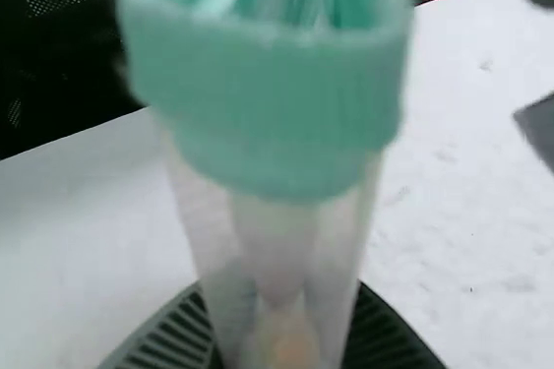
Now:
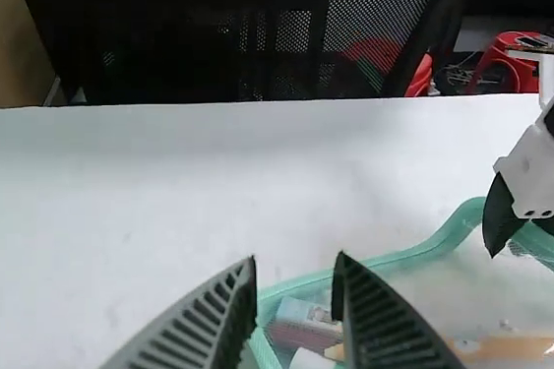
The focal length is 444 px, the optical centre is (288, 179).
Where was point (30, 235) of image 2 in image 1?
out of view
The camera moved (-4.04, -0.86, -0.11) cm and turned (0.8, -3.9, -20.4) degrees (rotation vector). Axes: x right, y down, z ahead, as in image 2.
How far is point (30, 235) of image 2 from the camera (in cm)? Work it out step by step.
Match in image 1: out of view, so can't triangulate
Depth ≈ 32.7 cm
